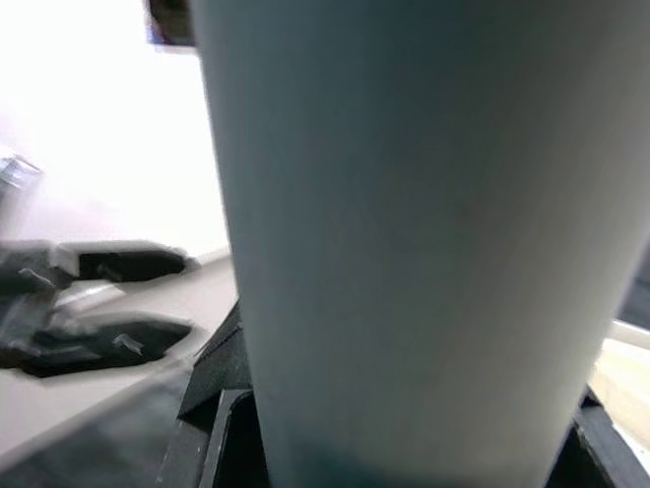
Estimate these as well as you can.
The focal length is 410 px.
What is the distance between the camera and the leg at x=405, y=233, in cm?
4.2cm.
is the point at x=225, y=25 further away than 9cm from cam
No.
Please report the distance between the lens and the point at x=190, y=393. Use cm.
6.7cm.
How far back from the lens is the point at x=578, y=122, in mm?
39mm.
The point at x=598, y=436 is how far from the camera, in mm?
62mm.
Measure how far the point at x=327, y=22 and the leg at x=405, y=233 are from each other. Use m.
0.021m.
